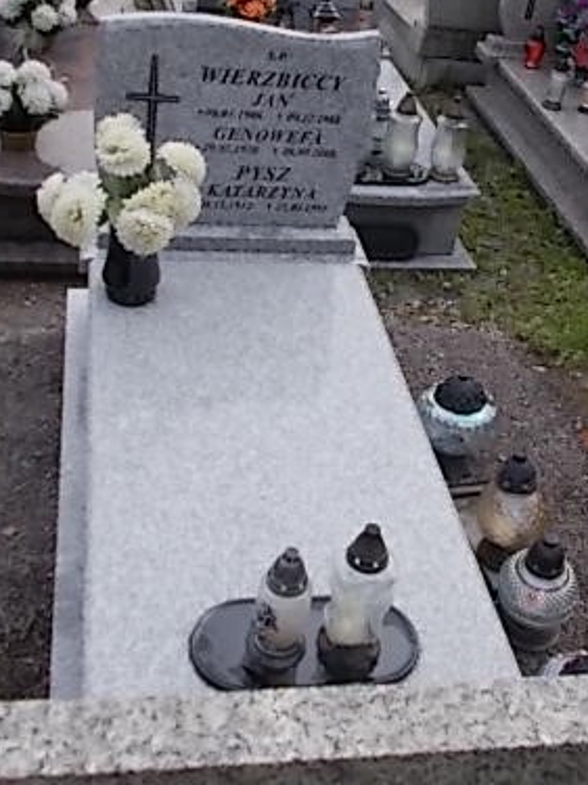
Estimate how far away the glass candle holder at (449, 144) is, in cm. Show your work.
Endpoints: (454, 115), (443, 181)
Actual size ≈ 23.7 cm
Apparent size = √((454 - 443)² + (181 - 115)²) = 67 px
Focal length ≈ 1010 px
Depth = focal length · actual size / apparent size = 1010 · 23.7 / 67 = 357.3 cm
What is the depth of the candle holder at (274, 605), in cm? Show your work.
Endpoints: (290, 546), (270, 680)
Actual size ≈ 21.2 cm
Apparent size = √((290 - 270)² + (680 - 546)²) = 135 px
Depth = focal length · actual size / apparent size = 1010 · 21.2 / 135 = 158.6 cm
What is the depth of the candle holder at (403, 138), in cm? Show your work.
Endpoints: (409, 98), (394, 178)
Actual size ≈ 26.5 cm
Apparent size = √((409 - 394)² + (178 - 98)²) = 81 px
Depth = focal length · actual size / apparent size = 1010 · 26.5 / 81 = 330.4 cm
